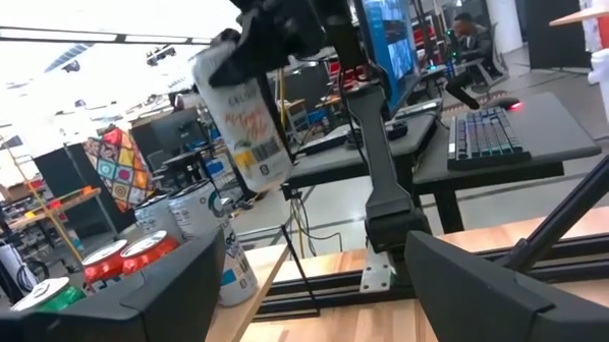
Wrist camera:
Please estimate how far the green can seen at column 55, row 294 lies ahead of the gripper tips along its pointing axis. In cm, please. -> 16.8 cm
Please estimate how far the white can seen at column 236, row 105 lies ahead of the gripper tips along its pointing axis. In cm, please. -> 27.4 cm
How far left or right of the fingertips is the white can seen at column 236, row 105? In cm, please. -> 6.5 cm left
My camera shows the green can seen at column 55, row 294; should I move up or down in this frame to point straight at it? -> down
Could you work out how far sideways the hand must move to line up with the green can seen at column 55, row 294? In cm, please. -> 23.8 cm left
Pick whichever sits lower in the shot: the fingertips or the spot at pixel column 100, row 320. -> the spot at pixel column 100, row 320
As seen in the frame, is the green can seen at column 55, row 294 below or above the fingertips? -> below
